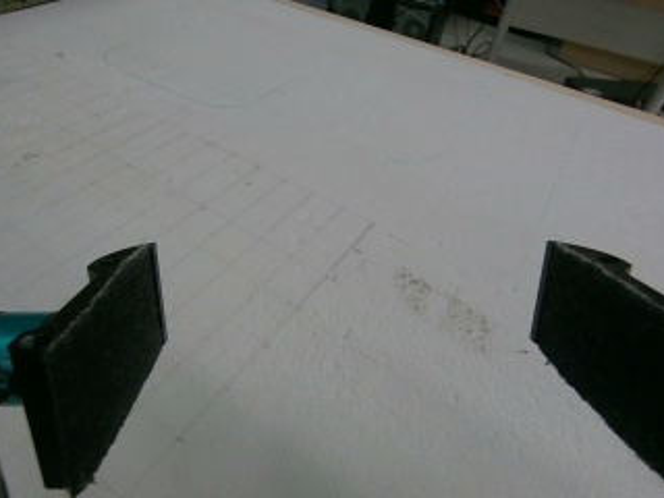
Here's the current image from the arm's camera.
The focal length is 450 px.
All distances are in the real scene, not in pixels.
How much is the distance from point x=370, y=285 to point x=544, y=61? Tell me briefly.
Approximately 97.6 inches.
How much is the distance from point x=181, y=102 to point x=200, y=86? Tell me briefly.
Approximately 1.2 inches.
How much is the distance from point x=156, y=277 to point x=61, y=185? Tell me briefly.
Approximately 7.0 inches.
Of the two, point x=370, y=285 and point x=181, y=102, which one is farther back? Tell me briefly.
The more distant is point x=181, y=102.
